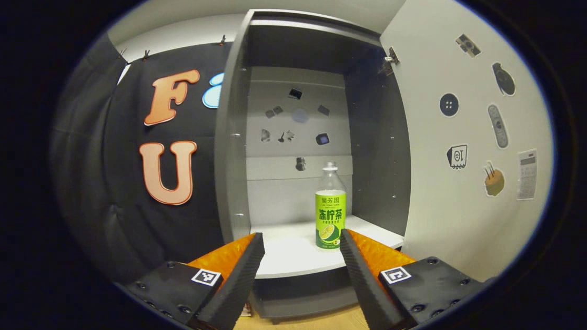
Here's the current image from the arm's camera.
the shelf at [291, 253] or the spot at [313, 70] nearer camera: the shelf at [291, 253]
depth at the spot at [319, 116]: 54.8 centimetres
the spot at [267, 106] rearward offset from the spot at [376, 180]: 10.5 centimetres
measured depth of the spot at [259, 229]: 46.5 centimetres
